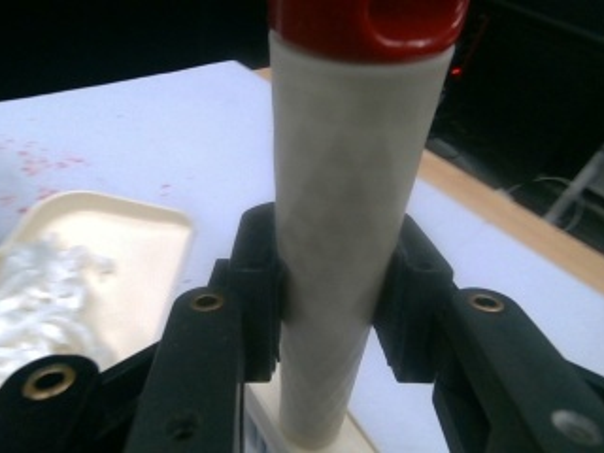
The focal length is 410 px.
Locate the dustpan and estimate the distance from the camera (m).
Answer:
(106, 234), 0.293 m

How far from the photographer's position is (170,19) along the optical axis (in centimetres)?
101.9

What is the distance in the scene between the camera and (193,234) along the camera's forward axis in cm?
31.1

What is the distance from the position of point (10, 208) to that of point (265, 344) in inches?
11.79

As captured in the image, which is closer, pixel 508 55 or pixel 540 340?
pixel 540 340

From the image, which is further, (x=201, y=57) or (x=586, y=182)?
(x=586, y=182)

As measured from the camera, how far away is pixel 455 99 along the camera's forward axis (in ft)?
6.41

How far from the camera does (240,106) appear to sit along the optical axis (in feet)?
1.57

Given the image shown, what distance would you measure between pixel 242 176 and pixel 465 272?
212 millimetres

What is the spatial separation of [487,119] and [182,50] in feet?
4.48

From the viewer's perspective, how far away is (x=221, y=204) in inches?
13.54

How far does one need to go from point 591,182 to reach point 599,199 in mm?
132

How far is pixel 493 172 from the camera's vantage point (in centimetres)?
183.1

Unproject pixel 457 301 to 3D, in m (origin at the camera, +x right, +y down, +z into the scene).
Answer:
(0.027, 0.013, 0.073)

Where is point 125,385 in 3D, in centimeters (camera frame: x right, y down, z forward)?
(-2.9, 2.6, 6.6)

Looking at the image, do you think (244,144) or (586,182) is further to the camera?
(586,182)

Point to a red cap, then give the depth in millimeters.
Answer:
(367, 25), 50 millimeters

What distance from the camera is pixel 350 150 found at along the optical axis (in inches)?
2.43

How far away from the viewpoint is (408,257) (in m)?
0.08
